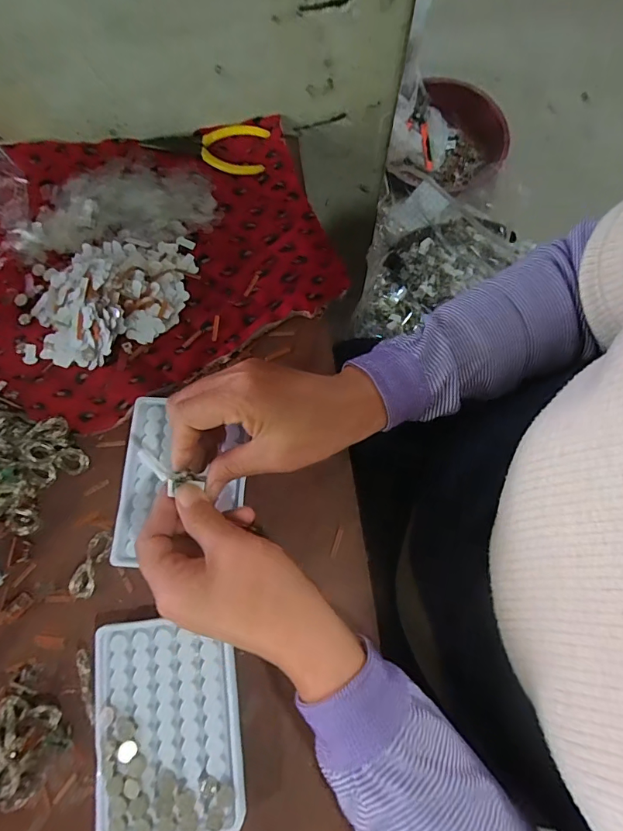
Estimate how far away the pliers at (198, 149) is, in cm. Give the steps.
Opposite edges: (149, 139), (266, 139)
Real span across the line of sight ≈ 11.1 cm
Apparent span = 266 − 149 = 117 px
Focal length ≈ 430 px
Distance from the camera = focal length × real span ÷ apparent span = 430 × 11.1 ÷ 117 = 40.8 cm
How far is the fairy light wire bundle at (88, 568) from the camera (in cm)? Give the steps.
Opposite edges: (105, 530), (76, 599)
Real span across the line of sight ≈ 5.7 cm
Apparent span = √((105 − 76)² + (599 − 530)²) = 75 px
Distance from the camera = focal length × real span ÷ apparent span = 430 × 5.7 ÷ 75 = 32.7 cm
